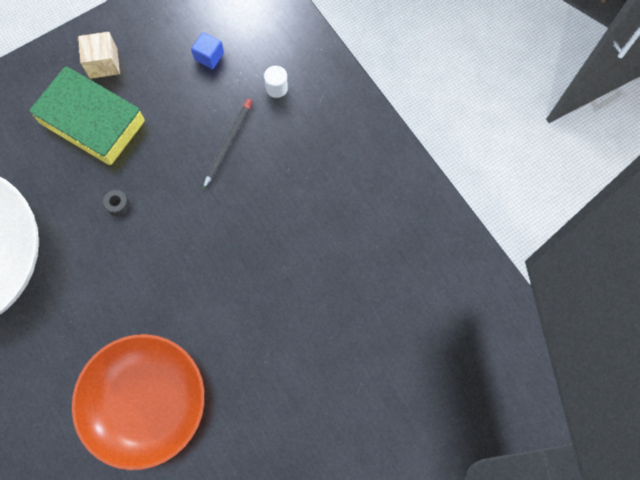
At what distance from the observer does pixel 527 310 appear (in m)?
0.792

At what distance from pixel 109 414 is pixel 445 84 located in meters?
1.313

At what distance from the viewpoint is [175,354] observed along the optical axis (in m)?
0.755

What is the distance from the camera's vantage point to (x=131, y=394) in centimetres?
75.9

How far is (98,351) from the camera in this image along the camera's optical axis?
74.2cm

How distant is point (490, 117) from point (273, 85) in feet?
3.431

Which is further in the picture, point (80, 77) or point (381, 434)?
point (80, 77)

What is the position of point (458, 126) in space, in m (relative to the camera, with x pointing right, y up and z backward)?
(0.351, 0.288, -1.749)

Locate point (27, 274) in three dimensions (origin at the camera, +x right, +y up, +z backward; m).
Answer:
(-0.316, -0.037, -0.746)

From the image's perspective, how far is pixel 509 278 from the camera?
80.3 cm

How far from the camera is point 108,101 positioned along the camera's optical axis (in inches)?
32.82

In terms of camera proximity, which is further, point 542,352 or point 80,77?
point 80,77

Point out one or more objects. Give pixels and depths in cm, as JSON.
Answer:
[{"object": "pen", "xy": [228, 141], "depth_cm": 84.3}, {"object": "bowl", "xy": [138, 402], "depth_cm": 75.7}]

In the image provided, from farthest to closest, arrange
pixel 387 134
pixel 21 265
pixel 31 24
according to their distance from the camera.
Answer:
pixel 31 24, pixel 387 134, pixel 21 265

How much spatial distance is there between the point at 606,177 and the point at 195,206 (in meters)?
1.236

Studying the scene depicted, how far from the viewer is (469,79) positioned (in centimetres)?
178.9

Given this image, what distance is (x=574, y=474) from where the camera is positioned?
730mm

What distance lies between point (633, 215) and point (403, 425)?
0.389m
